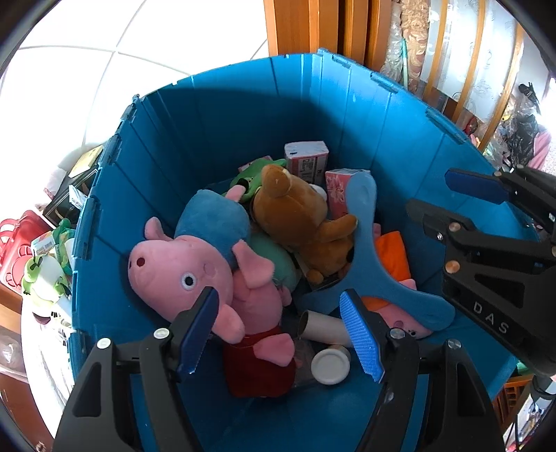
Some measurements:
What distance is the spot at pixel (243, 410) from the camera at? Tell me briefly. The camera is 22cm from the spot at pixel (243, 410).
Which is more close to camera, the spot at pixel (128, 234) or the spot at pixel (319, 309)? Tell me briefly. Looks like the spot at pixel (128, 234).
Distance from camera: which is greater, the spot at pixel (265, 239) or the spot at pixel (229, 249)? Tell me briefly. The spot at pixel (265, 239) lies farther out.
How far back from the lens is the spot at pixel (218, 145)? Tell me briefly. Its depth is about 44cm.
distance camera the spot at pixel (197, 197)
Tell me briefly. Maybe 24cm.
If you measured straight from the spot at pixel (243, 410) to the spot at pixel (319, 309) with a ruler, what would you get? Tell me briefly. roughly 20cm
